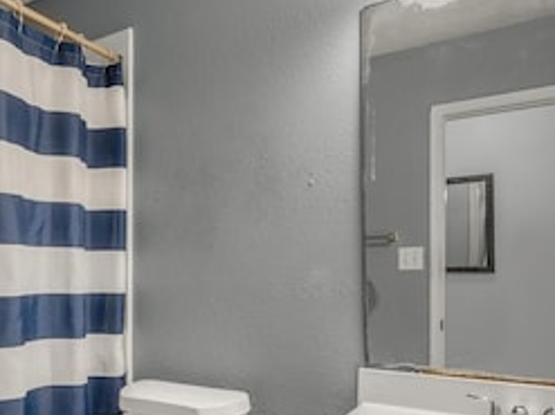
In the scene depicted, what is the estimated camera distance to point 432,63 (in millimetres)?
1550

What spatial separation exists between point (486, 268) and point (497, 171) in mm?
245

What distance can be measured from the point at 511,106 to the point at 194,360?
1.15 metres

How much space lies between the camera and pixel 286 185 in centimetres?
167

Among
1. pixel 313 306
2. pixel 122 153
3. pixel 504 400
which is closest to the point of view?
pixel 504 400

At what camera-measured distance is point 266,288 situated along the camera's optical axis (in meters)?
1.67

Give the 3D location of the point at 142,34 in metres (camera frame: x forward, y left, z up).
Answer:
(1.95, 0.49, 0.60)

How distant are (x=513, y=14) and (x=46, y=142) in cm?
134

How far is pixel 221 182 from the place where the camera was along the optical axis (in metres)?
1.76

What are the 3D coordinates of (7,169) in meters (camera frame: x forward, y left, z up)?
(1.51, 0.79, 0.11)

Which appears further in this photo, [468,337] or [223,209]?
[223,209]

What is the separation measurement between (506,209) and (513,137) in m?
0.18

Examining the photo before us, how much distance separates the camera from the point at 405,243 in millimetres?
1535

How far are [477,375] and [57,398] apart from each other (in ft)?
3.99

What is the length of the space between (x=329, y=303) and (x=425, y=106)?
1.94 feet

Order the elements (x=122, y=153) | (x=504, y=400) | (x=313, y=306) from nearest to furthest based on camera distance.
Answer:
(x=504, y=400) → (x=313, y=306) → (x=122, y=153)

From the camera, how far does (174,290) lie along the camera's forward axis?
181 centimetres

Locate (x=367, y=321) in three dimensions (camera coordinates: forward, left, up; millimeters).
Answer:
(1522, -231, -320)

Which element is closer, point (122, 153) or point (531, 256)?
point (531, 256)

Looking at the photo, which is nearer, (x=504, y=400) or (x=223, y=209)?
(x=504, y=400)

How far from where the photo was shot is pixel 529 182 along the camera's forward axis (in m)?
1.47

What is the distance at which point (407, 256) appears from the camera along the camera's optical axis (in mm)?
1529

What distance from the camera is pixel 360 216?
5.16 ft
